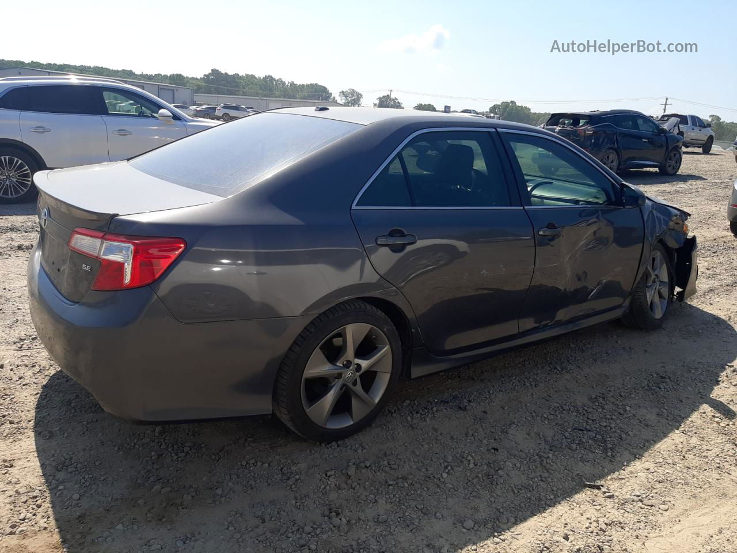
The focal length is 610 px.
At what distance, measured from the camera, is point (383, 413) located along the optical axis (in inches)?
137

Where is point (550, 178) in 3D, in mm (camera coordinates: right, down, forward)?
(1216, -657, 4102)

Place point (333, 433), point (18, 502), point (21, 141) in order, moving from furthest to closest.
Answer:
point (21, 141)
point (333, 433)
point (18, 502)

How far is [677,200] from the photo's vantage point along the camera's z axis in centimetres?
1197

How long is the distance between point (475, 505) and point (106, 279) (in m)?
1.87

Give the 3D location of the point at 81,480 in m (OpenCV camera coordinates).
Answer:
(-1.28, 0.91, 2.74)

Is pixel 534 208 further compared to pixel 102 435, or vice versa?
pixel 534 208

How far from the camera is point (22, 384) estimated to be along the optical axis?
3490 mm

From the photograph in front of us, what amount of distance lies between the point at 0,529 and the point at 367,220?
78.6 inches

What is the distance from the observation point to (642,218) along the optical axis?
4.49 metres

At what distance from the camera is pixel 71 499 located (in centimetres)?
261

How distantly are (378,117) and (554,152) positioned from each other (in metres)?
1.38

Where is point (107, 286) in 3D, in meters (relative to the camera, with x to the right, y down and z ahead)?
(-1.06, 0.04, 2.48)

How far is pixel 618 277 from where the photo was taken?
436 cm

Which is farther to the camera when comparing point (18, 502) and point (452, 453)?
point (452, 453)

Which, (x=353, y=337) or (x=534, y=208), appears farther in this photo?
(x=534, y=208)

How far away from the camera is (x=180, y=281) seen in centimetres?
247

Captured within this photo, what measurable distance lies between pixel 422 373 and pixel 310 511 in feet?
3.37

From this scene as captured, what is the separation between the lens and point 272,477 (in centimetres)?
286

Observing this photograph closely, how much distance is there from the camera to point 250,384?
2.73 m

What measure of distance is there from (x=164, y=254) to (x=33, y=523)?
120 centimetres

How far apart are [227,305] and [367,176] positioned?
3.20ft

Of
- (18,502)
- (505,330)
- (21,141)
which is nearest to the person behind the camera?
(18,502)
